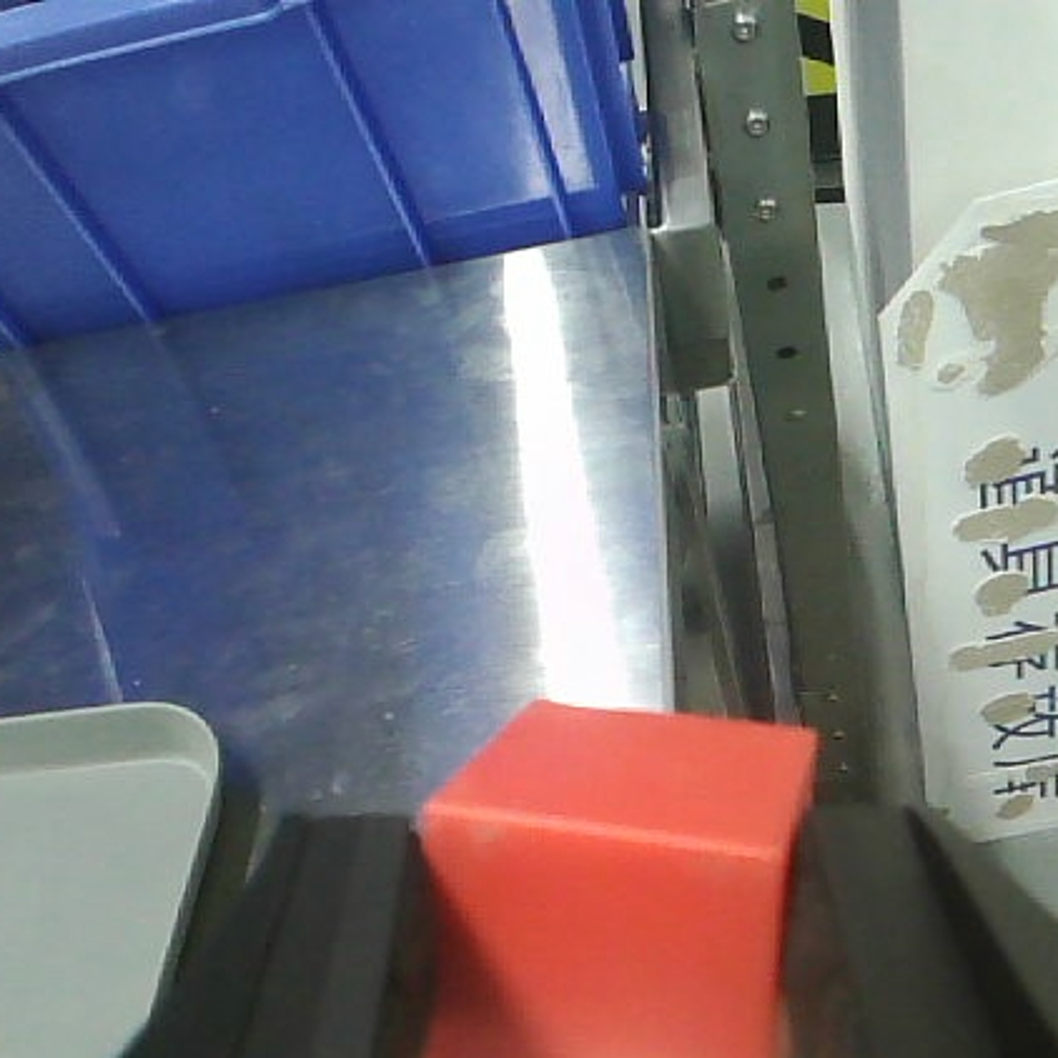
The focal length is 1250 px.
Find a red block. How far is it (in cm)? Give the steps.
Pixel: (610, 851)
Endpoints: (439, 924), (781, 958)
Size in pixels = √((781 - 439)² + (958 - 924)²) = 344 px
True size ≈ 3.1 cm
Depth = focal length × true size / size in pixels = 1250 × 3.1 / 344 = 11.3 cm
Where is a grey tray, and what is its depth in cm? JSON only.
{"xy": [1, 871], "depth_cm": 36.4}
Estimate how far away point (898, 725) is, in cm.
109.3
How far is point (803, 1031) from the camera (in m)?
0.105
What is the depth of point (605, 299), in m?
0.498
